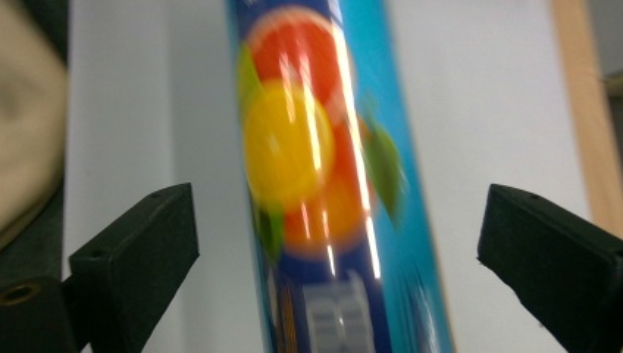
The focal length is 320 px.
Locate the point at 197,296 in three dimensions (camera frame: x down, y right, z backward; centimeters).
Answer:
(8.8, -8.3, -23.2)

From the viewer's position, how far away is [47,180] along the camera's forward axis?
268 millimetres

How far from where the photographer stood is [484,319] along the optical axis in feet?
0.95

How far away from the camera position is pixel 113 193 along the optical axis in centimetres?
22.9

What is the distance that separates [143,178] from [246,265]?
0.329 ft

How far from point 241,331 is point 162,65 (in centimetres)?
21.5

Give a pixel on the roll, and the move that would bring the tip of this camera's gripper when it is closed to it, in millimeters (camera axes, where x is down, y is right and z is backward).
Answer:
(323, 169), offset (-9, -5, 8)

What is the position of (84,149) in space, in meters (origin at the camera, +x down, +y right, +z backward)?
(-0.019, -0.164, -0.229)

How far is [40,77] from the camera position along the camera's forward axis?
0.28 m

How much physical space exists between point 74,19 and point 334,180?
0.873ft

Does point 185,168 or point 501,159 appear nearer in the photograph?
point 185,168

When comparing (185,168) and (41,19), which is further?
(41,19)

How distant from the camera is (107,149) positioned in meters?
0.23

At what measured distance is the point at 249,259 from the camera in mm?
246

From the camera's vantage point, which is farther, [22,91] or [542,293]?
[22,91]

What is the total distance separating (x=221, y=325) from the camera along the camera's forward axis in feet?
0.76

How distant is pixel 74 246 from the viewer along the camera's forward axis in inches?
8.54

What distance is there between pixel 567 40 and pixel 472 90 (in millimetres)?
185
